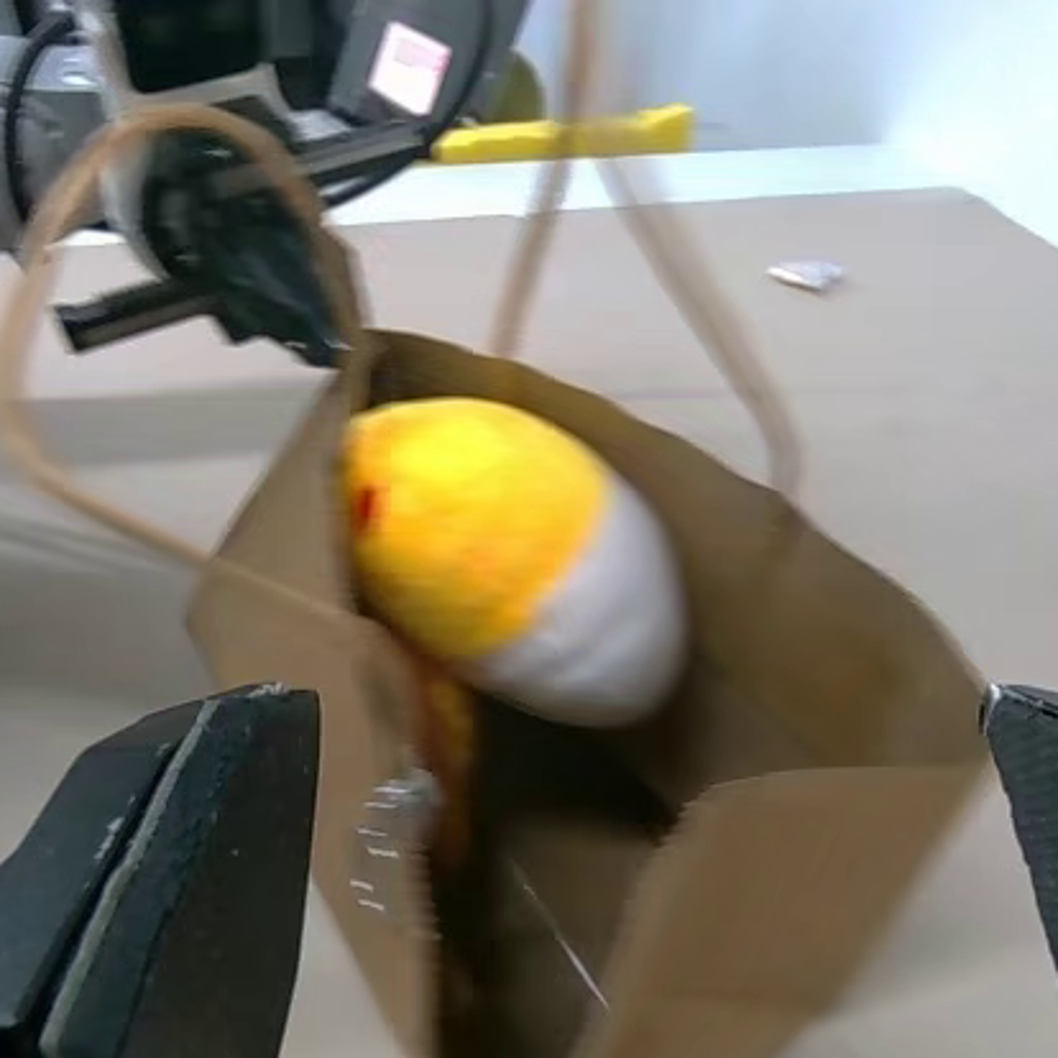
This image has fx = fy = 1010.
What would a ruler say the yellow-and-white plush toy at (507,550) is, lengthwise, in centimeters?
9.7 centimeters
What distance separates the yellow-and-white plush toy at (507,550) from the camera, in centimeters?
23.6 centimeters
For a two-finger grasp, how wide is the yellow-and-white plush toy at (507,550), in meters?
0.065 meters
